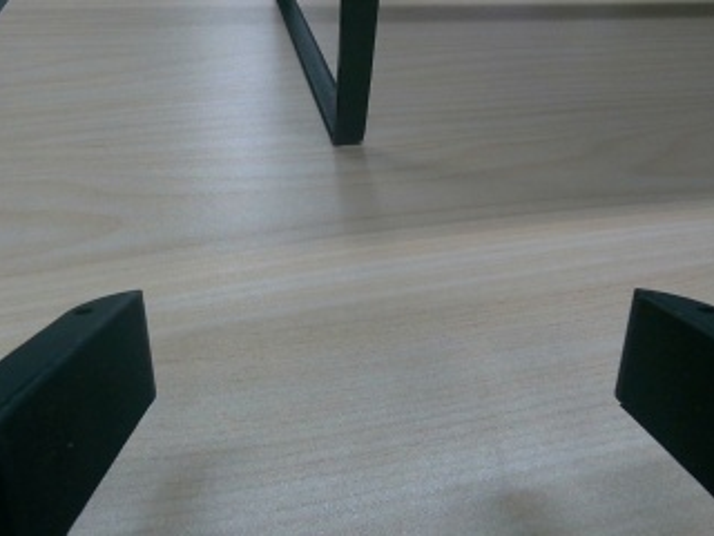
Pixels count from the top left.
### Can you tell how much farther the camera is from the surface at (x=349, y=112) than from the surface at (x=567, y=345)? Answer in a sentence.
The surface at (x=349, y=112) is farther by 0.065 m.

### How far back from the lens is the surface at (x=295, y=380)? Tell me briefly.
Depth: 0.139 m.

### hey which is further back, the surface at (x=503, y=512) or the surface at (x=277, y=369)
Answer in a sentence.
The surface at (x=277, y=369) is deeper.

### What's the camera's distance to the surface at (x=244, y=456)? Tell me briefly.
0.124 m from the camera.

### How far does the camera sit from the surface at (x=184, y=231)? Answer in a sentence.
The camera is 0.178 m from the surface at (x=184, y=231).

